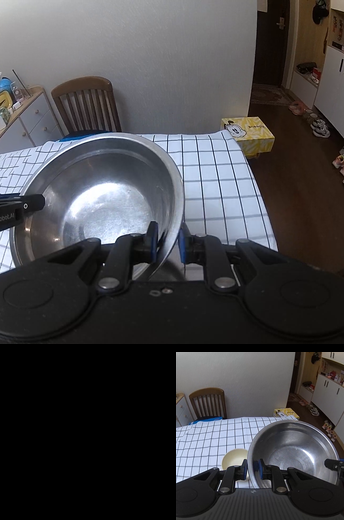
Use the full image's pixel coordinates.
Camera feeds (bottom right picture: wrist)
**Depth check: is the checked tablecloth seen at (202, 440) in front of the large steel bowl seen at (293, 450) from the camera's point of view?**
no

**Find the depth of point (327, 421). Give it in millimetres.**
It's 1769 millimetres away.

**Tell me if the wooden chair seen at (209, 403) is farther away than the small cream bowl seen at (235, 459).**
yes

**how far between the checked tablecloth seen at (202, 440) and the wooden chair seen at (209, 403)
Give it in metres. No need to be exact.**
Estimated: 0.76 metres.

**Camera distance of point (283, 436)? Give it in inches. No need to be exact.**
8 inches, roughly.

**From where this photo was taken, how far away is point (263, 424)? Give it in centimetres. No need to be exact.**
Somewhere near 51 centimetres.

